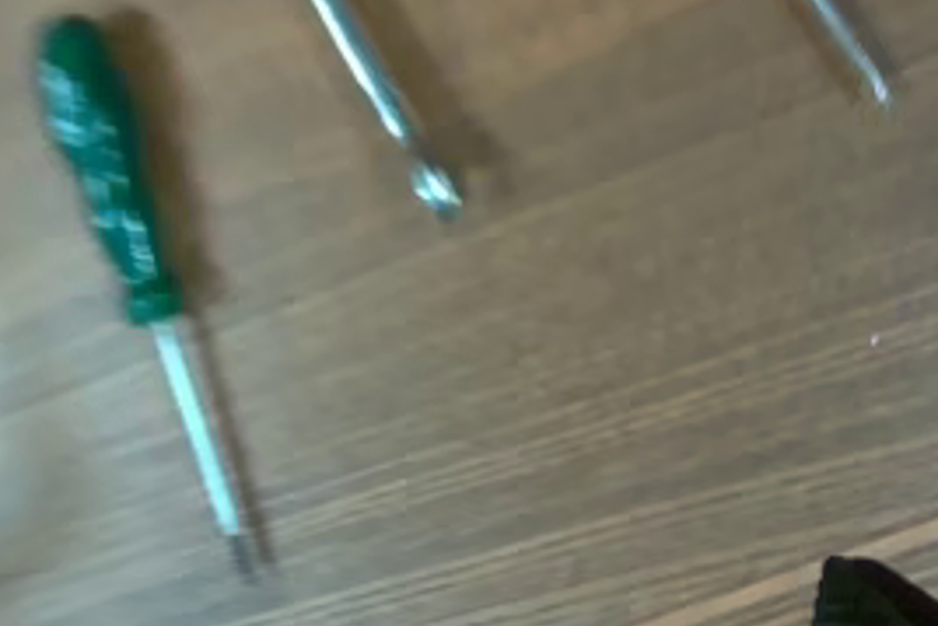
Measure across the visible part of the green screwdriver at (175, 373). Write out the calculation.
Actual size ≈ 13.4 cm
Opposite edges: (58, 21), (242, 572)
Apparent size = √((242 − 58)² + (572 − 21)²) = 581 px
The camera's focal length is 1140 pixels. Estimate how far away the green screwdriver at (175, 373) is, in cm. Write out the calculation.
Depth = focal length × actual size / apparent size = 1140 × 13.4 / 581 = 26.3 cm
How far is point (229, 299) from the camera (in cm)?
26.5
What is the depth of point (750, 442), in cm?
24.2
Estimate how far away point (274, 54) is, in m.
0.26
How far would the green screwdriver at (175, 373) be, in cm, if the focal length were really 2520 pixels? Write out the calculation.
Depth = focal length × actual size / apparent size = 2520 × 13.4 / 581 = 58.1 cm
